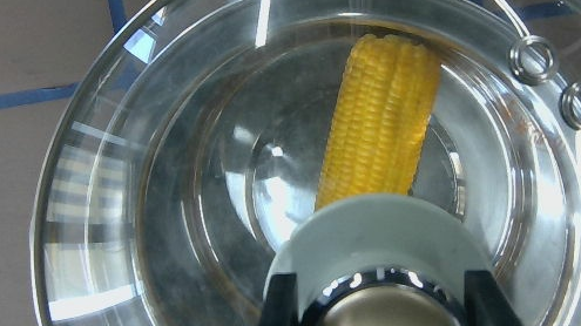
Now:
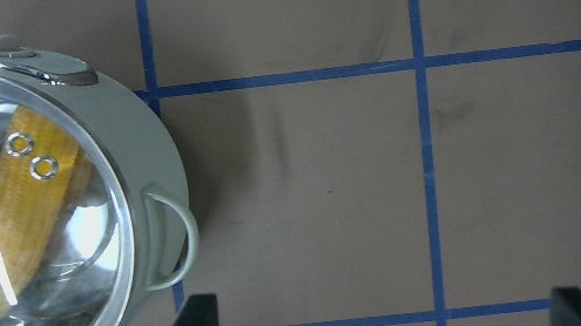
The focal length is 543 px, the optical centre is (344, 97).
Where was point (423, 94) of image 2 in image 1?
out of view
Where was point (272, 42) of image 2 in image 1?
out of view
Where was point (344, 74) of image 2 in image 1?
out of view
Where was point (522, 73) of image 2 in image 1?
out of view
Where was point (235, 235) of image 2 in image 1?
out of view
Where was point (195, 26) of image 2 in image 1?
out of view
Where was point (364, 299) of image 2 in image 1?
out of view
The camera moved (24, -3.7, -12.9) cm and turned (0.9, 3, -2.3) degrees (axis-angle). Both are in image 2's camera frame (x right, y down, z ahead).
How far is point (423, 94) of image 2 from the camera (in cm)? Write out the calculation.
Match in image 1: out of view, so can't triangulate
Depth by eye ≈ 49.1 cm
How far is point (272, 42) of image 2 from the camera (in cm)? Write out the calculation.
Match in image 1: out of view, so can't triangulate
Depth by eye ≈ 48.8 cm
